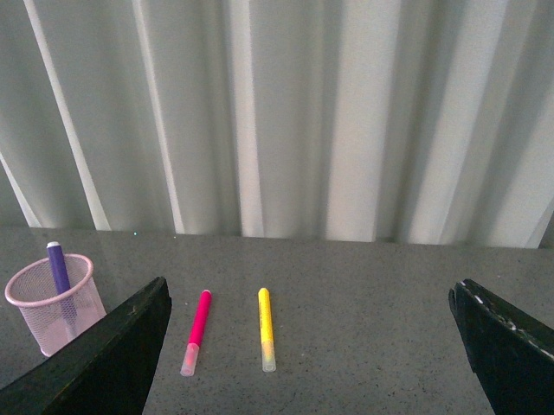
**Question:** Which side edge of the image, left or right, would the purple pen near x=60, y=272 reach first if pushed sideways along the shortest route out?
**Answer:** left

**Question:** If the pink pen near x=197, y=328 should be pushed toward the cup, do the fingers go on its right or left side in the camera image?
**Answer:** right

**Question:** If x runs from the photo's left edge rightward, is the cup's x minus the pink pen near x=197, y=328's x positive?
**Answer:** no

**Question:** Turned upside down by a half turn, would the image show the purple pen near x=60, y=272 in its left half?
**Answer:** no

